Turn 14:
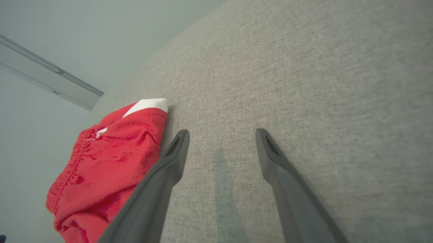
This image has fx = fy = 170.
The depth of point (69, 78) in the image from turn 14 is 86 cm.
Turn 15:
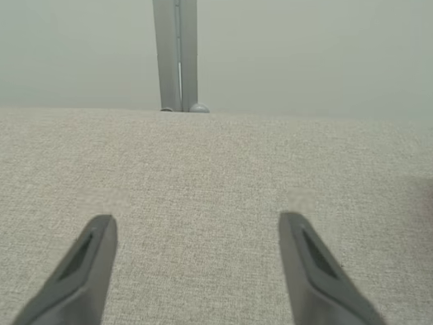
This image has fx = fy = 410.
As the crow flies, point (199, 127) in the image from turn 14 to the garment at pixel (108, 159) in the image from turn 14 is 10 cm.
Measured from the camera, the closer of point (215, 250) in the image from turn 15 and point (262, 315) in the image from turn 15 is point (262, 315) in the image from turn 15.
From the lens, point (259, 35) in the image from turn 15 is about 60 cm away.
